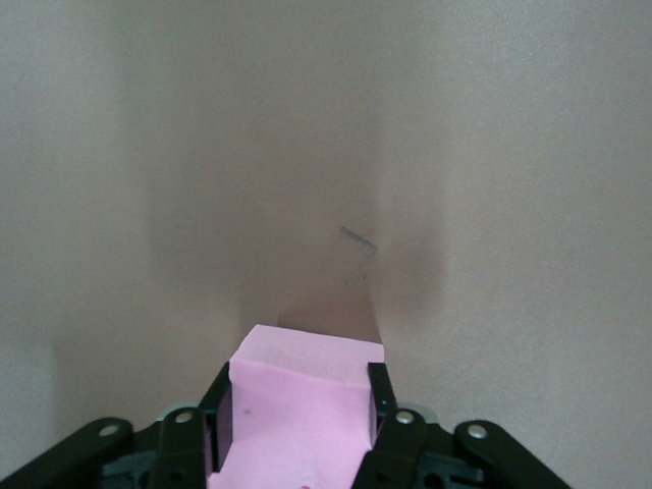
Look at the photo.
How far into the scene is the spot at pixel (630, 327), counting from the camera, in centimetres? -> 17 centimetres
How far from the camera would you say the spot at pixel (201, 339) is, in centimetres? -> 21 centimetres
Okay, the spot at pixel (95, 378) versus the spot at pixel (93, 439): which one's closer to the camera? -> The spot at pixel (93, 439)
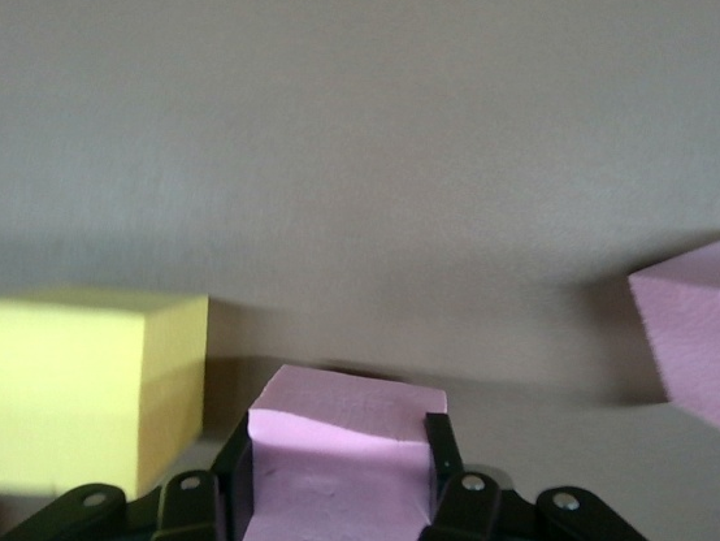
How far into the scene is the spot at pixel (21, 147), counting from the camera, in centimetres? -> 22 centimetres
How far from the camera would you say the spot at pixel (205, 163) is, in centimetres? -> 22 centimetres
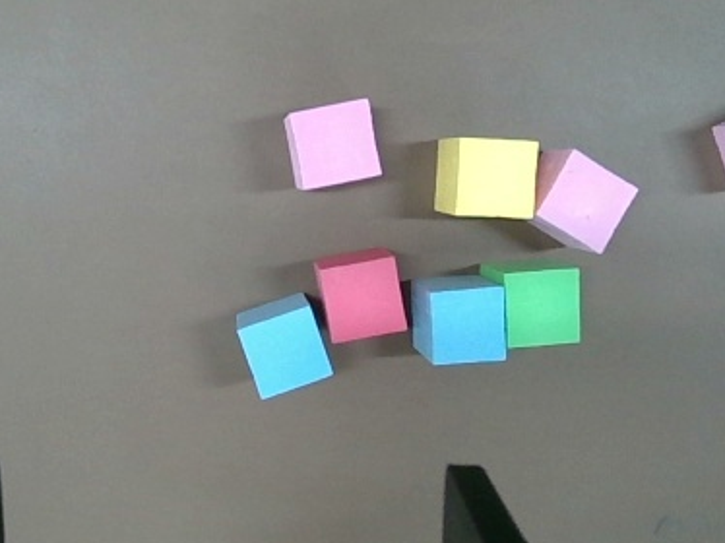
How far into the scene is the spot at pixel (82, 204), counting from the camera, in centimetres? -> 60 centimetres
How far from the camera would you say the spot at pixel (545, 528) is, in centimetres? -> 71 centimetres
